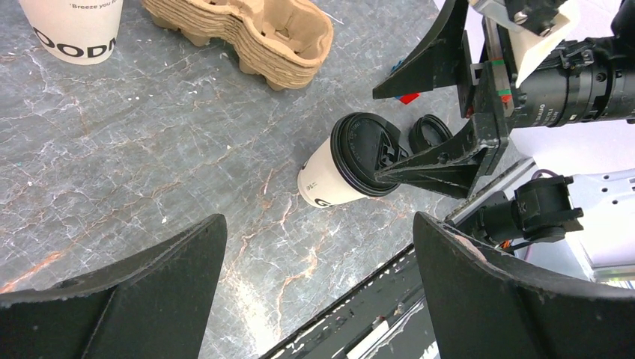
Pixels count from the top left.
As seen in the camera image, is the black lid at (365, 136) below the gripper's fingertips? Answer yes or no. No.
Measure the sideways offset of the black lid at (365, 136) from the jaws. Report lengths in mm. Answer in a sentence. My estimate is 45 millimeters to the right.
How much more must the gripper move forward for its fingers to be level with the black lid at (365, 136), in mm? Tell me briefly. Roughly 156 millimeters.
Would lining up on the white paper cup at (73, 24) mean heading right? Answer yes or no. no
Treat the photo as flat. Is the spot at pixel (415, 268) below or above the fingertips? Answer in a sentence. The spot at pixel (415, 268) appears below the fingertips in the photo.
